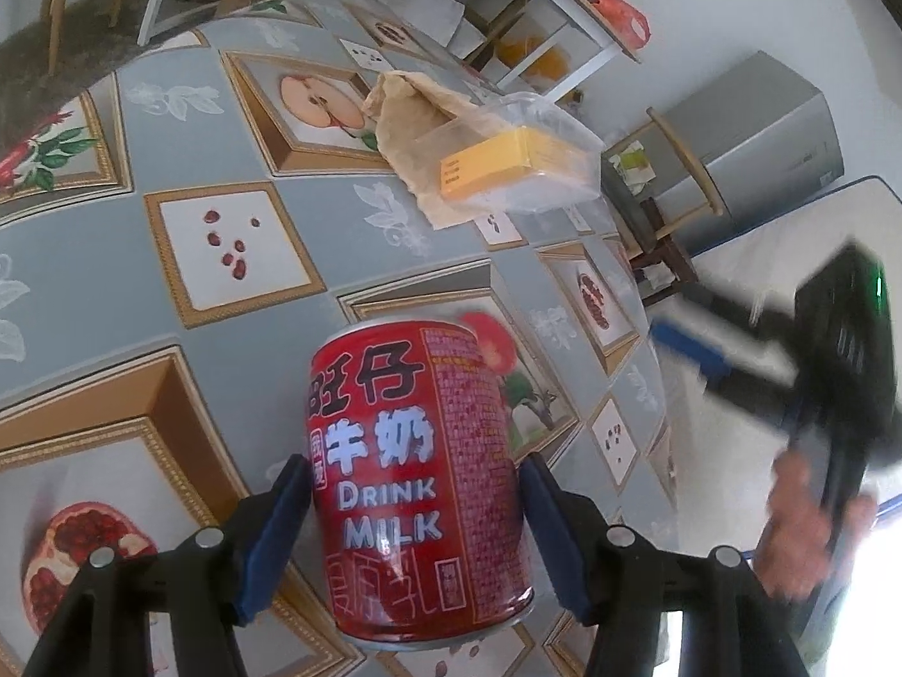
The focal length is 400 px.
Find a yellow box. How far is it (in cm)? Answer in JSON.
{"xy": [505, 161], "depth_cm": 22.1}
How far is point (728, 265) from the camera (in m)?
1.51
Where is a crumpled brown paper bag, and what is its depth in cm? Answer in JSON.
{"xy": [415, 129], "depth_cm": 24.8}
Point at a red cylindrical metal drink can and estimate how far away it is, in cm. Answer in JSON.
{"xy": [418, 481], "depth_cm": 9.4}
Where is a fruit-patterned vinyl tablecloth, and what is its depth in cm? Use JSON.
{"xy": [95, 263], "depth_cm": 11.1}
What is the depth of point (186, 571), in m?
0.06
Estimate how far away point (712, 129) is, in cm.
134.6
